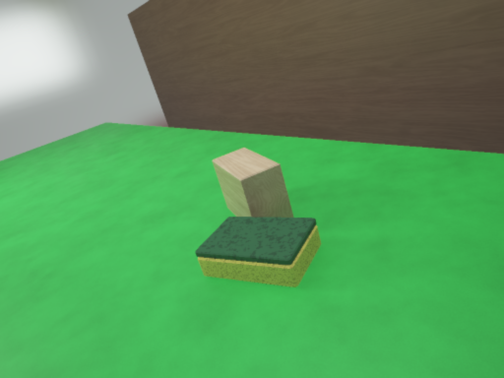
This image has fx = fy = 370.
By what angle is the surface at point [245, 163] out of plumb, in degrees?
90°

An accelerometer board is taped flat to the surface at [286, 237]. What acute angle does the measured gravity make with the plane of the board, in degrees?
90°

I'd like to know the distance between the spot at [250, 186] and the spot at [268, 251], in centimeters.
8 cm

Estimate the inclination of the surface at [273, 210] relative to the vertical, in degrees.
0°

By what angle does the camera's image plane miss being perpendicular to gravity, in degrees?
68°

